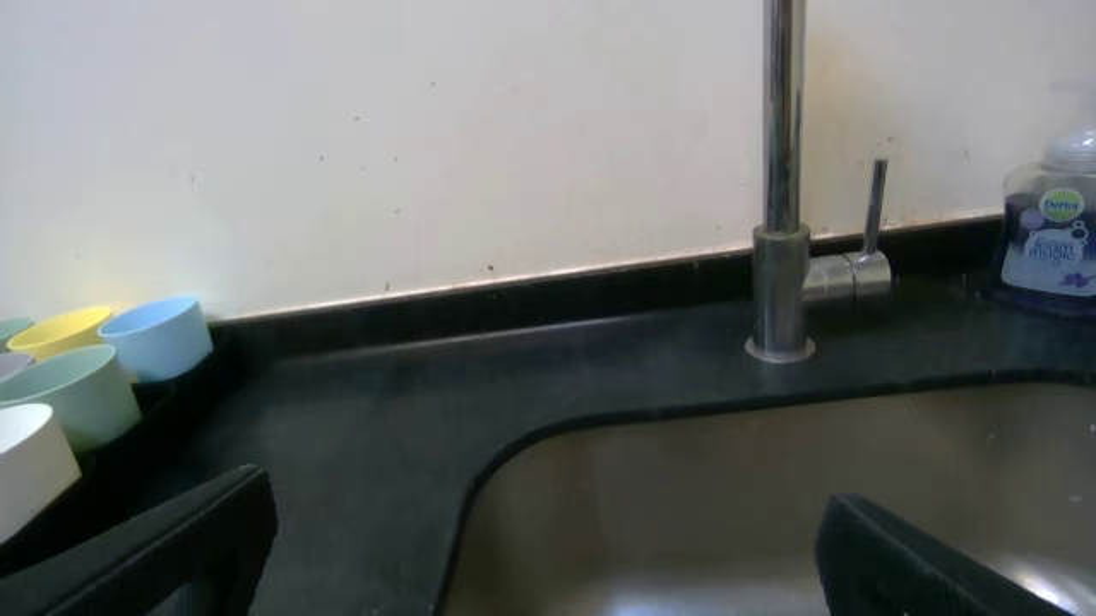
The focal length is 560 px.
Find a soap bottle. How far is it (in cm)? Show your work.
Position in the image: (1047, 231)
Endpoints: (1045, 151), (1045, 310)
Apparent span = 310 - 151 = 159 px
Actual span ≈ 11.1 cm
Depth = focal length · actual span / apparent span = 560 · 11.1 / 159 = 39.1 cm
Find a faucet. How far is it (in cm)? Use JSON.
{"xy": [783, 171], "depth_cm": 36.0}
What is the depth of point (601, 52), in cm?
43.3
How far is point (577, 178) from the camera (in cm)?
47.5
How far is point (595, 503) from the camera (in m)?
0.321
